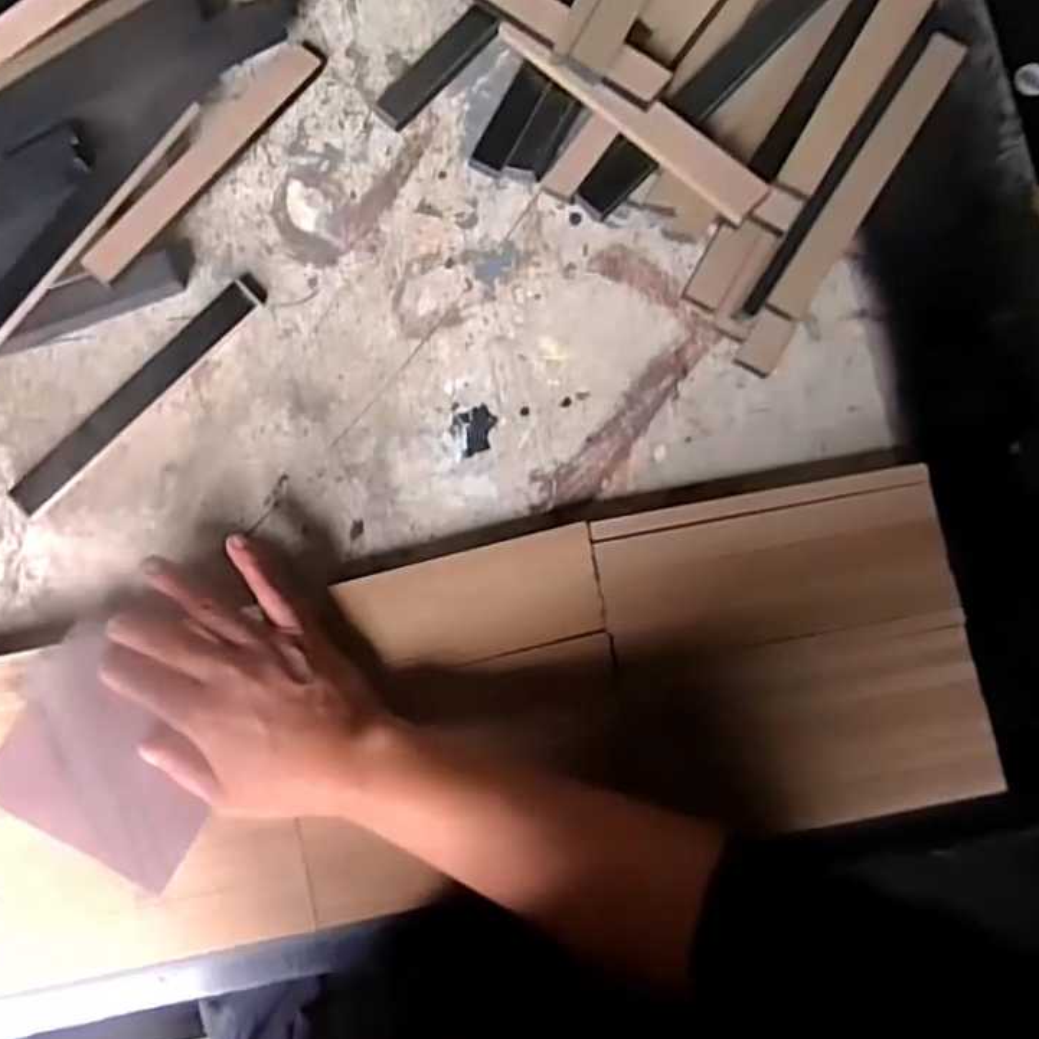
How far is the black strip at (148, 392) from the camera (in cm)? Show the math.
Opposite edges: (18, 507), (261, 284)
Actual size: about 18.4 cm
Size in pixels = sqrt((261 - 18)^2 + (507 - 284)^2) = 330 px
Focal length: about 810 px
Depth = focal length * actual size / size in pixels = 810 * 18.4 / 330 = 45.2 cm
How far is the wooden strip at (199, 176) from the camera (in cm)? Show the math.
Opposite edges: (310, 44), (88, 275)
Actual size: about 17.7 cm
Size in pixels = sqrt((310 - 88)^2 + (275 - 44)^2) = 320 px
Depth = focal length * actual size / size in pixels = 810 * 17.7 / 320 = 44.8 cm
